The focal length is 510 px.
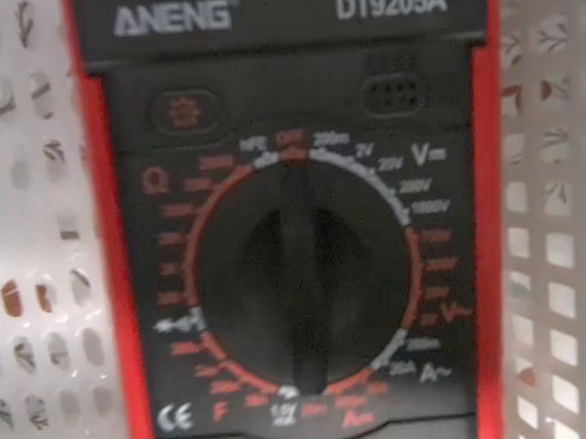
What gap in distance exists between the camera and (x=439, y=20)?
3.85 inches

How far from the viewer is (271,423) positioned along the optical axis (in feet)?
0.355

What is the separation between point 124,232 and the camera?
0.105 metres

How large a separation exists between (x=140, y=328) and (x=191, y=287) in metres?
0.014

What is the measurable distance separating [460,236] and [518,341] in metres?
0.048

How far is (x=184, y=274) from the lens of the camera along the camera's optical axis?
0.346ft

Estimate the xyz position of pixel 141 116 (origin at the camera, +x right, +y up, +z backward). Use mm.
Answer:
(-29, 18, -102)

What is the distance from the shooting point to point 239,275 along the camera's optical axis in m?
0.105

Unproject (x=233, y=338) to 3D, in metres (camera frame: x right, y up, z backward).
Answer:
(-0.012, -0.024, -0.106)

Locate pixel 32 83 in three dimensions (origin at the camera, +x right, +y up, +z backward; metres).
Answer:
(-0.065, 0.031, -0.136)

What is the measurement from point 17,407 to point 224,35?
11.7 centimetres

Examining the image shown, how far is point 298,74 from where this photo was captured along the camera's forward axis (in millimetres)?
100

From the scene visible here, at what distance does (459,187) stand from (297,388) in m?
0.051

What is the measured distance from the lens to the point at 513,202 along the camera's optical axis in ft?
0.413

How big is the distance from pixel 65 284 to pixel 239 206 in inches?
2.63

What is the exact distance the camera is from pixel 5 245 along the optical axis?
14.1 cm

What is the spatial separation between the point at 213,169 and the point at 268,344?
0.116 ft

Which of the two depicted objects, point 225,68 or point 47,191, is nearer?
point 225,68

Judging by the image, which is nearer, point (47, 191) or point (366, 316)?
point (366, 316)

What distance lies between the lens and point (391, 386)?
0.106 meters
